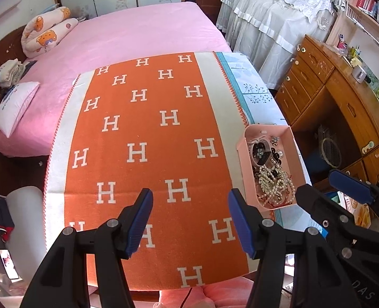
- camera proximity the orange H-patterned blanket at 147,129 vs the point at 263,236: the point at 263,236
- Distance (the orange H-patterned blanket at 147,129, the pink tray at 268,129): 28.1 cm
- the pink tray at 268,129 distance from lens: 33.9 cm
- deeper of the pink bed at 131,34 and the point at 123,50: the pink bed at 131,34
- sensor-to-point at 187,187 distance: 31.5 cm
